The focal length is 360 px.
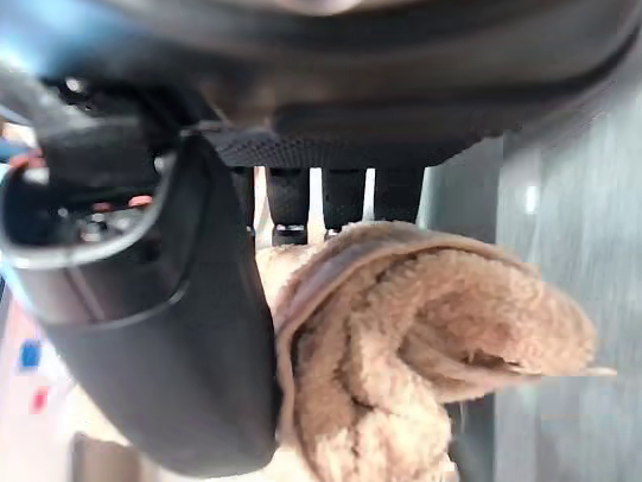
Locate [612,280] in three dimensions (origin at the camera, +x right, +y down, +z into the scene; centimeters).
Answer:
(13.7, 1.9, 17.3)

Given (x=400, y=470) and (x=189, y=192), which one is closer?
(x=189, y=192)

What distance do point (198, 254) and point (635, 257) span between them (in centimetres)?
19.4

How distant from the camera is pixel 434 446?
7.7 cm

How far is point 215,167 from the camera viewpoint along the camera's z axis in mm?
63

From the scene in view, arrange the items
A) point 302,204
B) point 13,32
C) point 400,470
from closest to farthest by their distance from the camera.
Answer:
point 13,32
point 400,470
point 302,204

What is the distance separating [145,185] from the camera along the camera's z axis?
5.8 cm

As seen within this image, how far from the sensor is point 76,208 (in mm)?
59

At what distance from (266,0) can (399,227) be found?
0.060 metres

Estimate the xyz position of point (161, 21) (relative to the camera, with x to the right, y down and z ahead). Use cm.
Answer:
(-1.9, -2.6, 4.4)

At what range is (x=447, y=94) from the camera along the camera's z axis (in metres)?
0.053

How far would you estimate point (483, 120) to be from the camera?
0.057 m

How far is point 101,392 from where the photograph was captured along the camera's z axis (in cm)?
6.4

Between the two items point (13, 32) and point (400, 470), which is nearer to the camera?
point (13, 32)

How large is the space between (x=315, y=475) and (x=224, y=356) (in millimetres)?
38

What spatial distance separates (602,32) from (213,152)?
5.8 cm

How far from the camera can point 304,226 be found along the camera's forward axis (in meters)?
0.152
